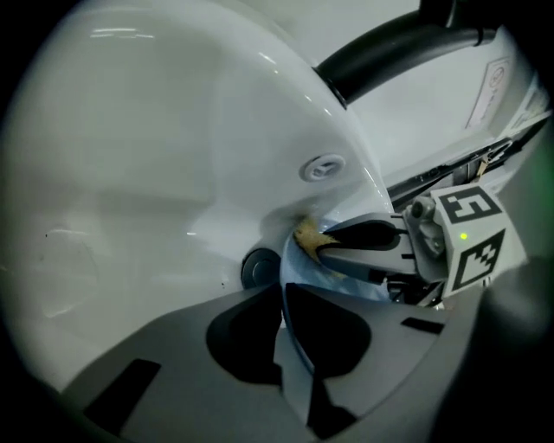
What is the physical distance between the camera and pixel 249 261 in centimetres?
12.3

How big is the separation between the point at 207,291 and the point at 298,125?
5.14 inches

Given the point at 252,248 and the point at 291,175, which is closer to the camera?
the point at 291,175

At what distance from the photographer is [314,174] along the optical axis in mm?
90

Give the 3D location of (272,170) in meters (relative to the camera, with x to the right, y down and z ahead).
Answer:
(-0.003, -0.031, 0.078)

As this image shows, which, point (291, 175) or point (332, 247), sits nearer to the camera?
point (291, 175)

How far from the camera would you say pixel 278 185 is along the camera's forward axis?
92mm

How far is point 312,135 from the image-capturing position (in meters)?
0.061

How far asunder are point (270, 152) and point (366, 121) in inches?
9.52

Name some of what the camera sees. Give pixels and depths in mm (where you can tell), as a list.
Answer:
- plate (342,279)
- drain (257,270): 125 mm
- sponge (307,237): 141 mm

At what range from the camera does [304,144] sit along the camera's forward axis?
6.6 centimetres

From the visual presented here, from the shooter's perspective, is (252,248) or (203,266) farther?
(252,248)

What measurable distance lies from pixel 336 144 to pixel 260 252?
0.366 feet

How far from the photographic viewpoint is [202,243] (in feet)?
0.318

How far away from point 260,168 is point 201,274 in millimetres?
93

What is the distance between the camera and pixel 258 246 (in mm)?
130

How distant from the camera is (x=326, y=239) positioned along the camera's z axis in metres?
0.143

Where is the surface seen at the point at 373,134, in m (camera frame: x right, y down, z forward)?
(0.197, -0.179, 0.203)
